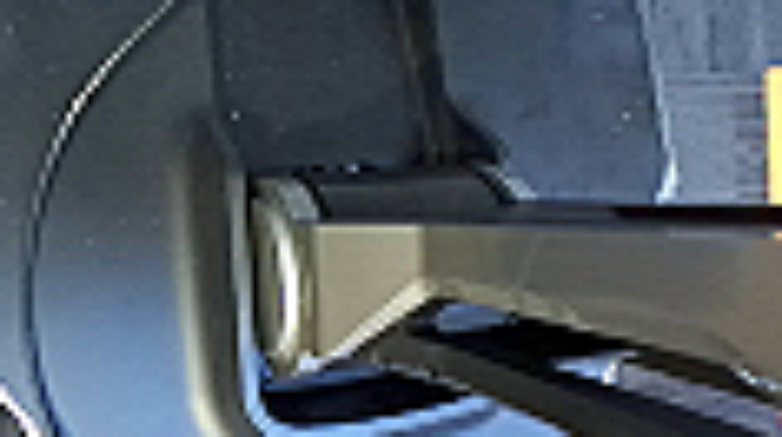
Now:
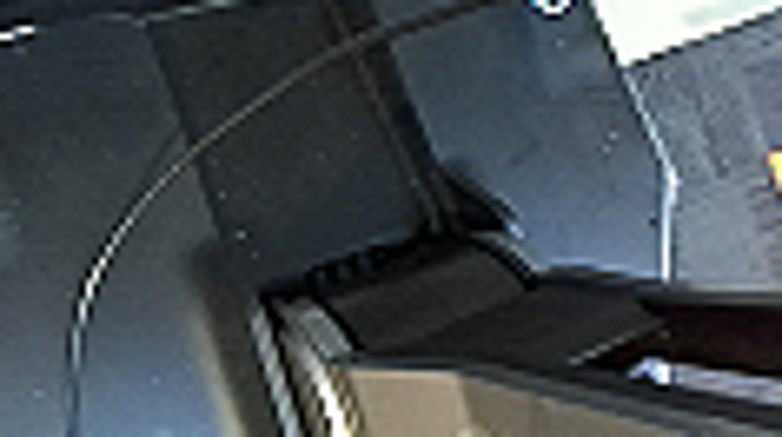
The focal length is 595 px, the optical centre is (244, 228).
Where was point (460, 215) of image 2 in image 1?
[459, 151]
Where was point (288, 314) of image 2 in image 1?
[267, 184]
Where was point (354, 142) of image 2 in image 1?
[371, 59]
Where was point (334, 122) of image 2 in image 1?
[356, 35]
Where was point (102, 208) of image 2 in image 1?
[102, 42]
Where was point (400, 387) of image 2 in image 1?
[360, 242]
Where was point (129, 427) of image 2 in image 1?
[85, 260]
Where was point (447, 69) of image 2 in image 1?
[479, 9]
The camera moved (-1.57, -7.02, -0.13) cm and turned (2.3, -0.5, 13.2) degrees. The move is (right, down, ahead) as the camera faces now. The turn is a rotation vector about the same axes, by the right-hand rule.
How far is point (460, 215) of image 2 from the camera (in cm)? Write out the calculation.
Match in image 1: (459, 151)
Lens distortion: small
Corrected for the turn = (459, 151) rotated by (-2.3, 0.5, -13.2) degrees = (443, 127)
Disparity in y = 127 − 215 = -88 px
Pixels from centre = 127 − 228 = -101 px
Depth = (focal length × move down − pixels from centre × move ahead) / disparity = (595 × (-7.02) − (-101) × (-0.13)) / (-88) = (-4176.9 − 13.13) / (-88) = -4190.03 / (-88) = 47.6 cm
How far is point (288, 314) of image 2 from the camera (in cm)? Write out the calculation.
Match in image 1: (267, 184)
Lens distortion: small
Corrected for the turn = (267, 184) rotated by (-2.3, 0.5, -13.2) degrees = (264, 203)
Disparity in y = 203 − 314 = -111 px
Pixels from centre = 203 − 228 = -25 px
Depth = (focal length × move down − pixels from centre × move ahead) / disparity = (595 × (-7.02) − (-25) × (-0.13)) / (-111) = (-4176.9 − 3.25) / (-111) = -4180.15 / (-111) = 37.7 cm
